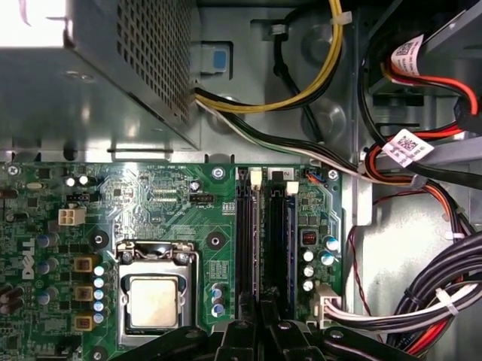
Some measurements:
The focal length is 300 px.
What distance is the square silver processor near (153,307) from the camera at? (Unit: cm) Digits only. 18.5
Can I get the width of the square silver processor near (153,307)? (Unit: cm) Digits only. 3.1
